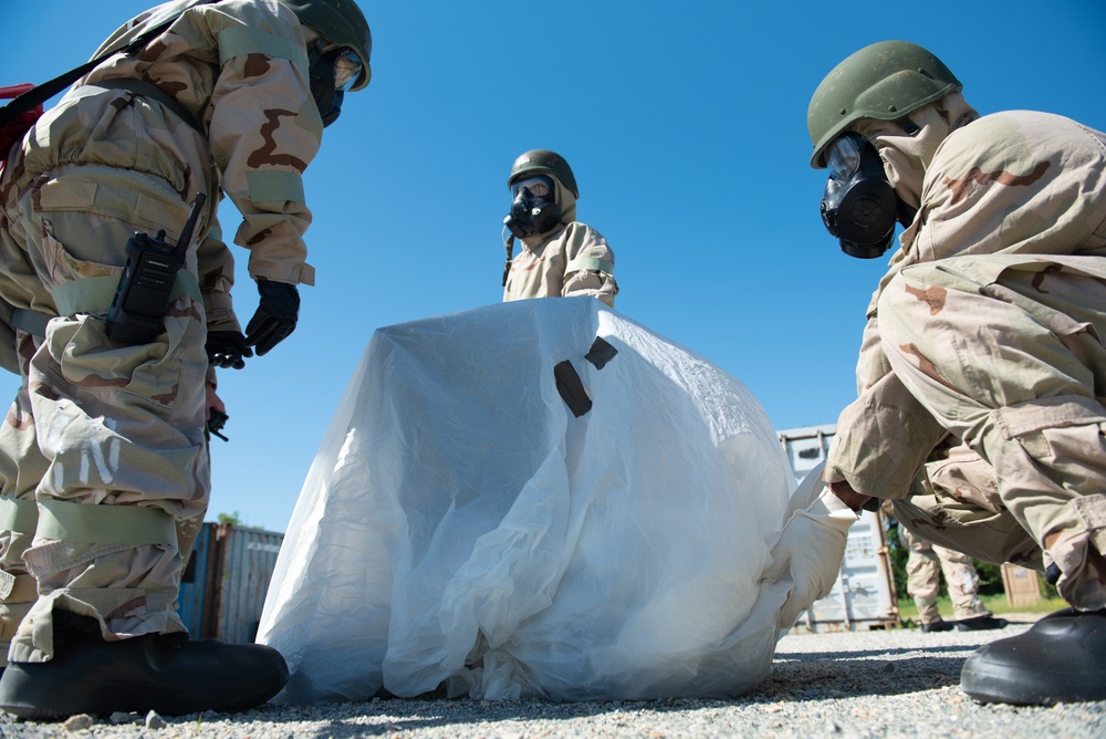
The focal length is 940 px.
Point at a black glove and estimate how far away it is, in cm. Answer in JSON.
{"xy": [273, 315], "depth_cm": 181.2}
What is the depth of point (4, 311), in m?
1.825
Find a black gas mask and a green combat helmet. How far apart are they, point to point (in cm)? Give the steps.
Black gas mask: at (861, 199), depth ~ 186.4 cm
Green combat helmet: at (875, 90), depth ~ 186.2 cm
Difference across the image ~ 21.9 cm
Depth difference = 186.4 - 186.2 = 0.2 cm
Straight-line distance = sqrt(difference across the image**2 + depth difference**2) = sqrt(21.9**2 + 0.2**2) = 21.9 cm
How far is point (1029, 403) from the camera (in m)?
1.364
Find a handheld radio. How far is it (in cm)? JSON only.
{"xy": [148, 282], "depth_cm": 155.0}
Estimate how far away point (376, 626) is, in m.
1.755
